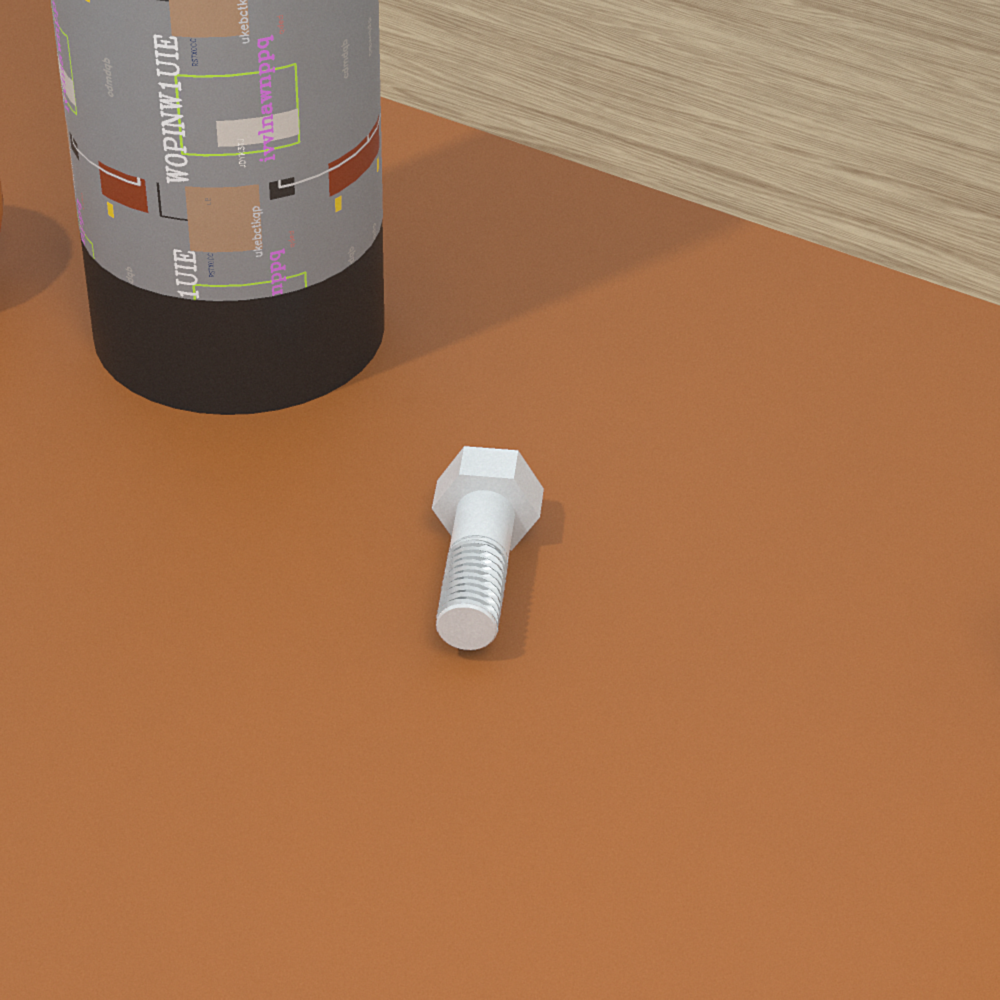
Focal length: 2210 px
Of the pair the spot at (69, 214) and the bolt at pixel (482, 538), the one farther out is the spot at (69, 214).
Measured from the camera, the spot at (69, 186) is 730 millimetres away.
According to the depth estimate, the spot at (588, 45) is 2330 millimetres from the camera.
